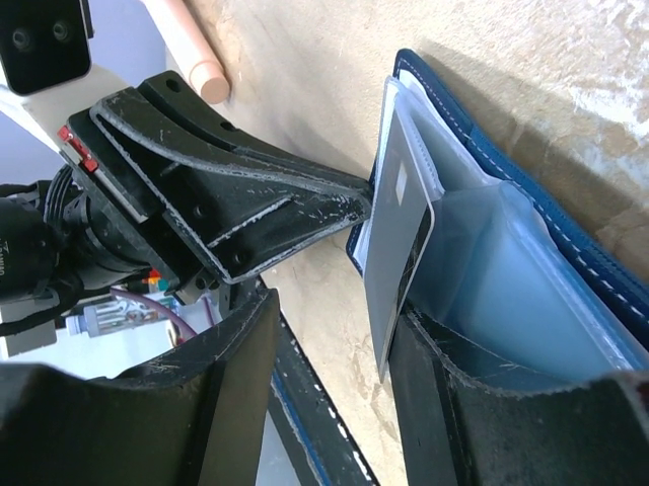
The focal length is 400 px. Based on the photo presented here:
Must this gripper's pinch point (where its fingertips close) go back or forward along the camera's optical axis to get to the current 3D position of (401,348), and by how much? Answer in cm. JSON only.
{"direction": "back", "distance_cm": 3.7}

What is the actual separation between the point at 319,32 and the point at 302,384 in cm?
23.0

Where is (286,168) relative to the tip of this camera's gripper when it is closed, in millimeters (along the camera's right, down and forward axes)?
(-19, -53, 26)

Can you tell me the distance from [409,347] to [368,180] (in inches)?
4.02

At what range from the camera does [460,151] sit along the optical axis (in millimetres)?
123

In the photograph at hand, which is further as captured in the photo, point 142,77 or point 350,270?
point 142,77

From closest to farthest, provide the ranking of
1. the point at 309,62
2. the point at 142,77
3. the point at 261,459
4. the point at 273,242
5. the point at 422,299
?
the point at 422,299
the point at 273,242
the point at 309,62
the point at 261,459
the point at 142,77

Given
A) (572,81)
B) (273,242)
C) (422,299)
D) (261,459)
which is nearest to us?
(572,81)

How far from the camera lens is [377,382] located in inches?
8.27

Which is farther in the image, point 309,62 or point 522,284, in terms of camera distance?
point 309,62

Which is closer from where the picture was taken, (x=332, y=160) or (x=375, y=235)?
(x=375, y=235)

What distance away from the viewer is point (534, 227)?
10.6cm

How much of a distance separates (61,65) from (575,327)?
0.221 metres

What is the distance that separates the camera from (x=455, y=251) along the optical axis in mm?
127

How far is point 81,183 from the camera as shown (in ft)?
0.573

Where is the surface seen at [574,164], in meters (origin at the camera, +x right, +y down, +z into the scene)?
(0.065, -0.023, 0.105)

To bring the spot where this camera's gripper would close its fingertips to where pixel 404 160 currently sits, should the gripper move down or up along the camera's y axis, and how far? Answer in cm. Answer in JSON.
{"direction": "up", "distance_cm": 4.7}

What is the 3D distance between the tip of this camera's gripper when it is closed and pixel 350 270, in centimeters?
6.6

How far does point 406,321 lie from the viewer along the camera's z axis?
0.352 feet

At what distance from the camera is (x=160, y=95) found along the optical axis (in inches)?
7.07

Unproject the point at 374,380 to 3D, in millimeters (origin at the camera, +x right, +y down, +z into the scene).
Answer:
(22, 70, 212)

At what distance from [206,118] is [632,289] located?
17.6cm

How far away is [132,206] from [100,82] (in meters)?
0.068

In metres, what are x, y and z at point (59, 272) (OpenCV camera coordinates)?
(-0.161, 0.014, 0.232)

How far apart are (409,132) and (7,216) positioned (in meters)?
0.200

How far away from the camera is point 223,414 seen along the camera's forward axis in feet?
0.255

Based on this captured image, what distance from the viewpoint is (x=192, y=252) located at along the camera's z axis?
0.658ft
